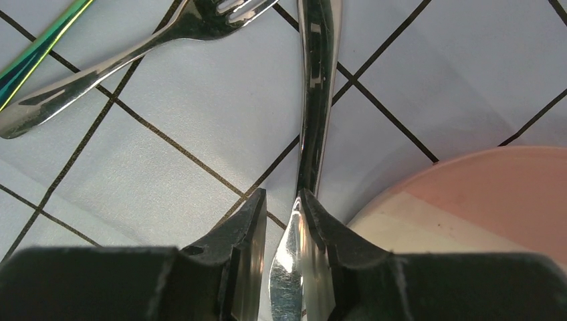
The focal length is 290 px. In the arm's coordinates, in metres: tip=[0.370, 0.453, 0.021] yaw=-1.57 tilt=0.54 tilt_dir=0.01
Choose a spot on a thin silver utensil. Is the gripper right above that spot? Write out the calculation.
Thin silver utensil: at (288, 287)
Going straight down, the gripper lands at: (282, 187)
Gap right in the image: about 0.003 m
Gap up in the image: about -0.064 m
Image right, in the arm's axes = (cos(yaw), sin(yaw)) = (cos(-1.57), sin(-1.57)) = (0.001, -1.000)
Image up, in the arm's axes = (-sin(yaw), cos(yaw)) = (1.000, 0.001)
Move = gap right * image right + gap up * image up = 0.003 * (0.001, -1.000) + (-0.064) * (1.000, 0.001) = (-0.064, -0.003) m
New position = tip + move = (0.370, 0.453) + (-0.064, -0.003) = (0.306, 0.450) m
Length of the move = sqrt((-0.064)^2 + (-0.003)^2) = 0.064 m
Lined up (within 0.02 m)? 0.064 >= 0.02, so no
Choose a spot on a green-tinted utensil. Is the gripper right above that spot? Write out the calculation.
Green-tinted utensil: at (15, 75)
Going straight down, the gripper lands at: (282, 187)
Gap right in the image: about -0.126 m
Gap up in the image: about 0.057 m
Image right, in the arm's axes = (cos(yaw), sin(yaw)) = (cos(-1.57), sin(-1.57)) = (0.001, -1.000)
Image up, in the arm's axes = (-sin(yaw), cos(yaw)) = (1.000, 0.001)
Move = gap right * image right + gap up * image up = -0.126 * (0.001, -1.000) + 0.057 * (1.000, 0.001) = (0.057, 0.126) m
New position = tip + move = (0.370, 0.453) + (0.057, 0.126) = (0.427, 0.579) m
Length of the move = sqrt(0.057^2 + 0.126^2) = 0.138 m
Lined up (within 0.02 m)? 0.138 >= 0.02, so no
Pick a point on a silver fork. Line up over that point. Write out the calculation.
Silver fork: at (207, 19)
Going straight down, the gripper lands at: (282, 187)
Gap right in the image: about -0.034 m
Gap up in the image: about 0.082 m
Image right, in the arm's axes = (cos(yaw), sin(yaw)) = (cos(-1.57), sin(-1.57)) = (0.001, -1.000)
Image up, in the arm's axes = (-sin(yaw), cos(yaw)) = (1.000, 0.001)
Move = gap right * image right + gap up * image up = -0.034 * (0.001, -1.000) + 0.082 * (1.000, 0.001) = (0.082, 0.034) m
New position = tip + move = (0.370, 0.453) + (0.082, 0.034) = (0.452, 0.487) m
Length of the move = sqrt(0.082^2 + 0.034^2) = 0.089 m
Lined up before the move (within 0.02 m)? 0.089 >= 0.02, so no
